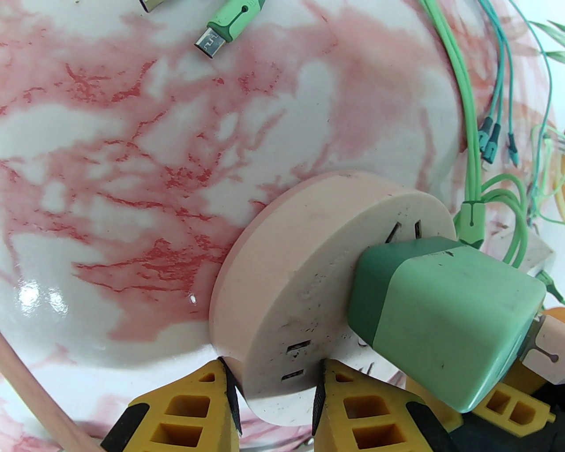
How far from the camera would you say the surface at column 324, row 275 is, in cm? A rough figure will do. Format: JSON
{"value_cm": 7}

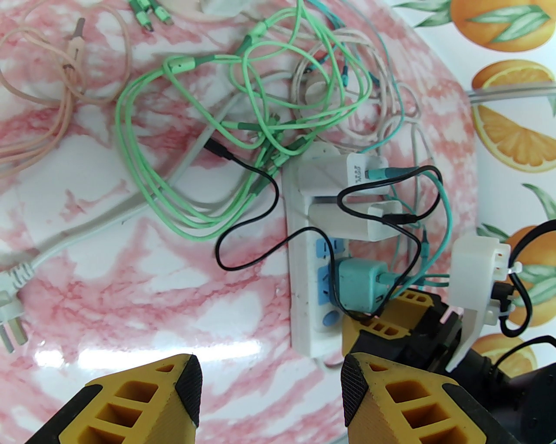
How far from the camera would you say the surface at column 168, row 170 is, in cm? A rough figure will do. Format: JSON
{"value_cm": 19}

